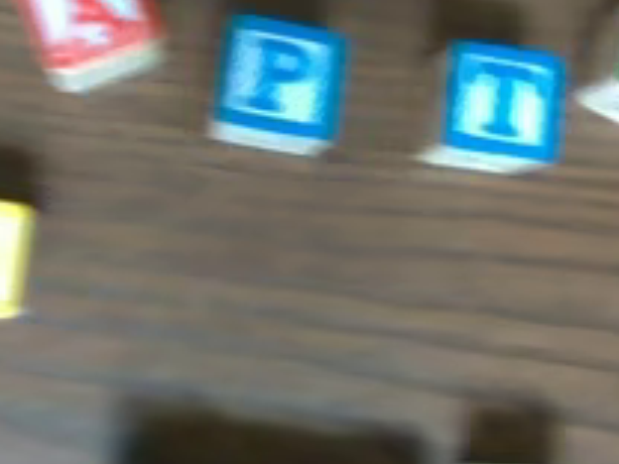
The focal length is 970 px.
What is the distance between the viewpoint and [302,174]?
0.287m

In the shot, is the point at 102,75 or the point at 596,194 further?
the point at 596,194

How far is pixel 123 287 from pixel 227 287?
0.030 meters

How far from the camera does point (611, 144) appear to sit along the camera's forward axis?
301mm

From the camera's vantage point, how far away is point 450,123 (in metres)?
0.263

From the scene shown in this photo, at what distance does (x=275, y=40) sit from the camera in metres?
0.257

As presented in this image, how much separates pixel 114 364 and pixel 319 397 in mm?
60

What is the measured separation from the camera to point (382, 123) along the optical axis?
0.292 metres

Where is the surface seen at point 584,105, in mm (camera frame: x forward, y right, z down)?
(300, 84, -39)

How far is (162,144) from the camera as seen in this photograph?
0.282m

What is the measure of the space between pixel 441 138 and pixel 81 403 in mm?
126

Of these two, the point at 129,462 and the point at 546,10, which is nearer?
the point at 129,462

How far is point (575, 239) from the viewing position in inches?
11.74

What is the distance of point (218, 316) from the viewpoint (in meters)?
0.282

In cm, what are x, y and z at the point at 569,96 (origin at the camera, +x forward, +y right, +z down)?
(30.0, 8.0, -4.2)

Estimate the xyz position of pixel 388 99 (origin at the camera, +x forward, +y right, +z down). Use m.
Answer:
(0.292, 0.023, -0.040)

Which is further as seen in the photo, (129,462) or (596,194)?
(596,194)

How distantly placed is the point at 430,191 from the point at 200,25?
0.276ft

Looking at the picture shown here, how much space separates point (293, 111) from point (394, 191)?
49 mm

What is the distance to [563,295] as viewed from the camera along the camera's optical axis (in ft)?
0.974

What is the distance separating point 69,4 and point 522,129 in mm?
125
